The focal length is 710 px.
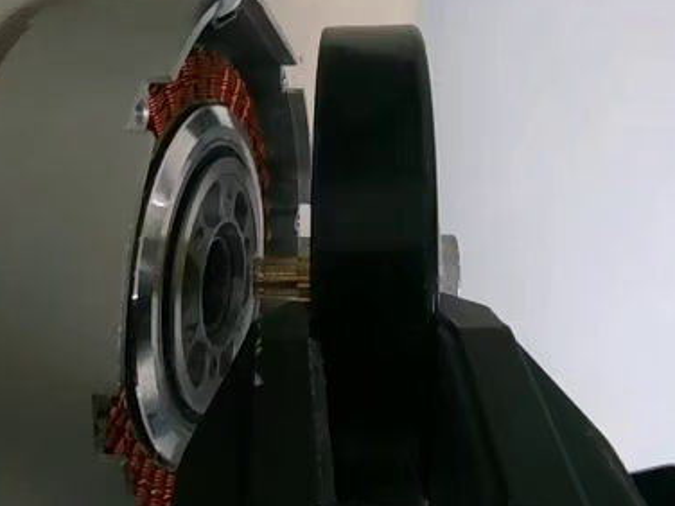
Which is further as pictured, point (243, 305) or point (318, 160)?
point (243, 305)

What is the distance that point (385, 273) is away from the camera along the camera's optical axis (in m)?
0.080

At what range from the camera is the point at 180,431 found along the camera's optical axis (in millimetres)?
109

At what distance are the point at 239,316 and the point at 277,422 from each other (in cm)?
6.6

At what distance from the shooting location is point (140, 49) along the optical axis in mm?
89

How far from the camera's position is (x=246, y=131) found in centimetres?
13.5

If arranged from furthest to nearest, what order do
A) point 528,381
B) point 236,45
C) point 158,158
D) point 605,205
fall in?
point 605,205, point 236,45, point 158,158, point 528,381

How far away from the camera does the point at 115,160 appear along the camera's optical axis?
8.2 centimetres

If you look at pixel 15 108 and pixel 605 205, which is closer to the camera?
pixel 15 108

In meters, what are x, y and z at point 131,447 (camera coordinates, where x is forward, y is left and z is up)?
(0.092, 0.027, -0.026)

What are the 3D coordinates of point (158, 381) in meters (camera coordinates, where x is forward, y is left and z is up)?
(0.098, 0.025, -0.018)

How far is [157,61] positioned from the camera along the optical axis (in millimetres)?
87

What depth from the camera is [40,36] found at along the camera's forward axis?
0.093 metres

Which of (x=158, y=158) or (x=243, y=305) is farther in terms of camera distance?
(x=243, y=305)

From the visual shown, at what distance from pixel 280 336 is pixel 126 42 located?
0.043 meters

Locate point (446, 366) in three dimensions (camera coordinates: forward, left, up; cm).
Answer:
(7.7, -1.1, -1.2)

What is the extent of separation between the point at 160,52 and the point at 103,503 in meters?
0.057

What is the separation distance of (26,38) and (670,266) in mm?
668

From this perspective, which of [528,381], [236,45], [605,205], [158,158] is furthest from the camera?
[605,205]

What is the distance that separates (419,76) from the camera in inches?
3.64

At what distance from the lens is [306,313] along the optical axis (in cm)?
9.0

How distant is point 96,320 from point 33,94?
31 millimetres

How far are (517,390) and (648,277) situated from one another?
0.653 m
